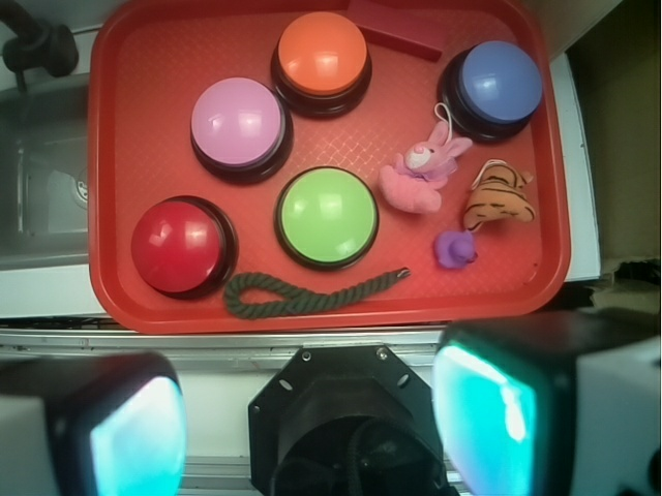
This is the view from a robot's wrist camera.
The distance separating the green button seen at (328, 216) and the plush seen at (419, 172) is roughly 8 centimeters.
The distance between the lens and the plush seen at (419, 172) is 27 centimeters.
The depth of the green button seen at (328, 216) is 26 centimeters.
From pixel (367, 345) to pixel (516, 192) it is 17 centimeters.
